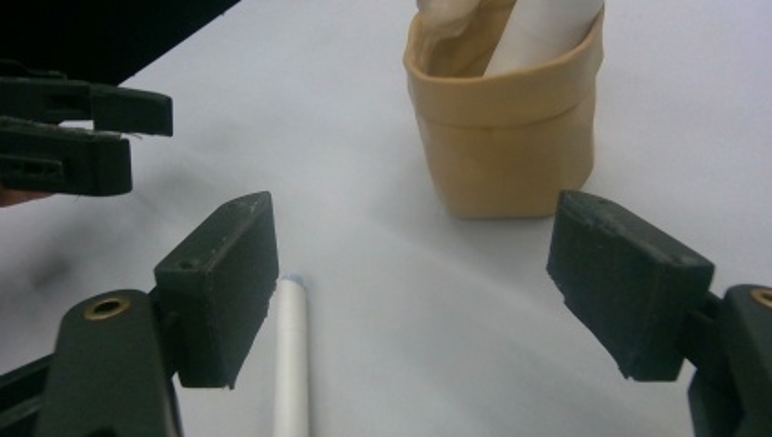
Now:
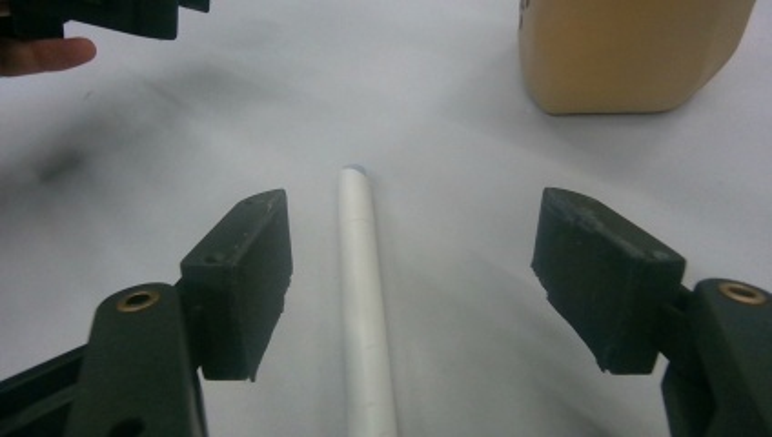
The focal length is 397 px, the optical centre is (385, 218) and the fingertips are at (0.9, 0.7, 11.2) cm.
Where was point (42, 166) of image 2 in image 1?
[35, 273]
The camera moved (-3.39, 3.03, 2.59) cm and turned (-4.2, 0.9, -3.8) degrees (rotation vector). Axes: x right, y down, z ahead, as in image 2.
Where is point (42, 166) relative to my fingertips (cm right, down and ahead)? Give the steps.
Same point in image 1: (35, 273)
Lens distortion: small
Without the rotation = (35, 273) rotated by (4.2, -0.9, 3.8) degrees = (24, 221)
Disparity in y = 221 − 166 = 55 px
Pixels from centre = 221 − 218 = 3 px
Depth = (focal length × move down − pixels from centre × move ahead) ÷ disparity = (397 × 3.03 − 3 × 2.59) ÷ 55 = (1202.91 − 7.77) ÷ 55 = 1195.14 ÷ 55 = 21.7 cm
Right of the camera = (x − centre x) × depth ÷ focal length = (42 − 385) × 21.7 ÷ 397 = -18.7 cm
Down from the camera = (y − centre y) × depth ÷ focal length = (166 − 218) × 21.7 ÷ 397 = -2.8 cm
Offset = (right, down, depth) − fingertips = (-18.7, -2.8, 21.7) − (0.9, 0.7, 11.2) = (-19.6, -3.5, 10.5) cm
Between the fingers? no
